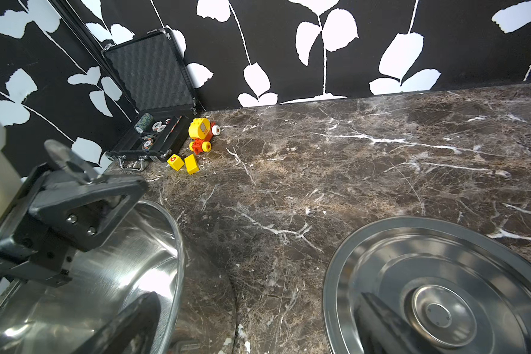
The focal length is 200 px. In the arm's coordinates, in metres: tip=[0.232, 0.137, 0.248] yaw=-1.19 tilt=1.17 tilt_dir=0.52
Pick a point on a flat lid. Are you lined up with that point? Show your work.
Flat lid: pixel (437, 281)
Where the gripper would land if lowered vertically: (309, 342)
Gap right in the image ≈ 0.169 m
Gap up in the image ≈ 0.056 m
Image right, in the arm's axes = (cos(yaw), sin(yaw)) = (cos(-1.19), sin(-1.19)) = (0.372, -0.928)
Image up, in the arm's axes = (-sin(yaw), cos(yaw)) = (0.928, 0.372)
Move = gap right · image right + gap up · image up = 0.169 · (0.372, -0.928) + 0.056 · (0.928, 0.372) = (0.115, -0.136) m
Goal = tip + move = (0.232, 0.137) + (0.115, -0.136) = (0.347, 0.001) m
Length of the move = √(0.115² + (-0.136)²) = 0.178 m
Lined up (within 0.02 m)? 0.178 ≥ 0.02, so no
